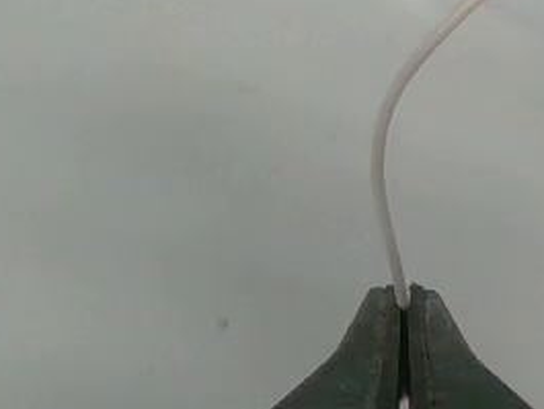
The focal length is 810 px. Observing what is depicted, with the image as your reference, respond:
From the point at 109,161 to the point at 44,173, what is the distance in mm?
26

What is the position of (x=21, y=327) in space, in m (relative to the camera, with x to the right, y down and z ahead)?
(-0.093, 0.047, 0.323)

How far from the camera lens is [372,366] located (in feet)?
0.336

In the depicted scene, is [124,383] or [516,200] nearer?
[124,383]

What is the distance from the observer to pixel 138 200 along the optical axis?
0.347 meters

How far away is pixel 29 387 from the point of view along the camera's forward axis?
31.9cm

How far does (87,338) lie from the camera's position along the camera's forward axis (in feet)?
1.079

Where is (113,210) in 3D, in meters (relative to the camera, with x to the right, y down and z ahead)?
(-0.063, 0.003, 0.343)

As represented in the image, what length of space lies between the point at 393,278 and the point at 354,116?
0.268 ft

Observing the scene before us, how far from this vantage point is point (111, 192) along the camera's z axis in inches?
13.56

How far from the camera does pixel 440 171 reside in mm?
395

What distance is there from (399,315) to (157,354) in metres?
0.223

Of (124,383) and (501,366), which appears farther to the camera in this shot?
(501,366)

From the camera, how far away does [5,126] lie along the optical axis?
33.7cm

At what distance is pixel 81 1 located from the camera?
358 millimetres

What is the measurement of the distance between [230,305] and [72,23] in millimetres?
135

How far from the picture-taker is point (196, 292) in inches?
13.60

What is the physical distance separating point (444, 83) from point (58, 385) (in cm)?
23.0

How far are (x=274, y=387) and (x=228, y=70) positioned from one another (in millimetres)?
142

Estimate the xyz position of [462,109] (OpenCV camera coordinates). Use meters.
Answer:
(0.099, -0.049, 0.408)
